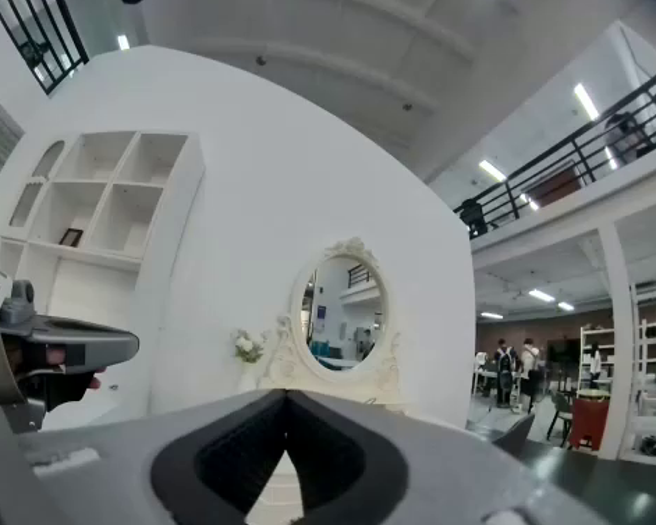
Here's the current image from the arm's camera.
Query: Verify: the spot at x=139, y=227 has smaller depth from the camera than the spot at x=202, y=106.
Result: yep
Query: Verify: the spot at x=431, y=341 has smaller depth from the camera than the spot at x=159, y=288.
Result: nope
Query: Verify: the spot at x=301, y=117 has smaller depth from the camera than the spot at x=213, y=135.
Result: nope
